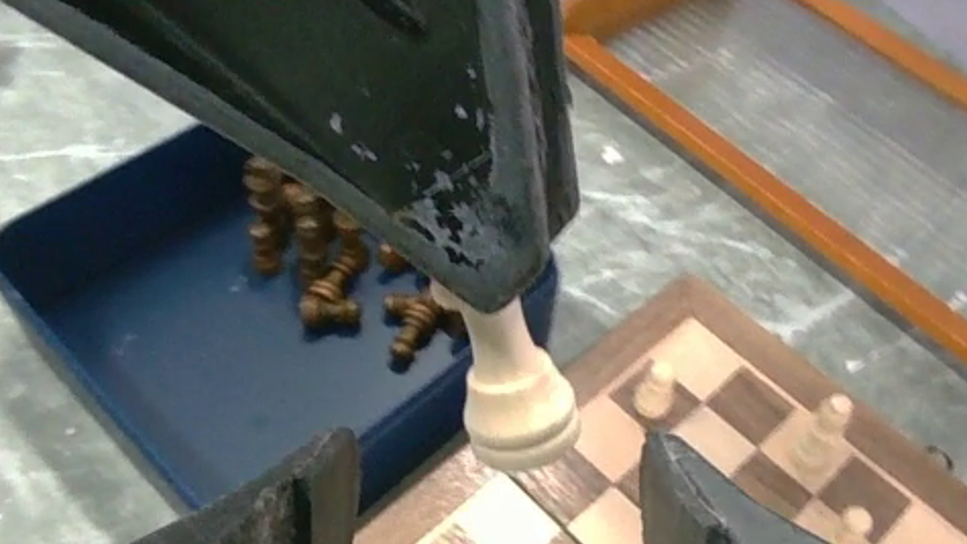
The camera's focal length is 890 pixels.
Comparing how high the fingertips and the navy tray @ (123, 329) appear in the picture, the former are lower.
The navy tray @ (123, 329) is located 32.7 cm from the end effector's fingertips.
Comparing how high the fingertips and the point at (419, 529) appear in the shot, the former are higher.
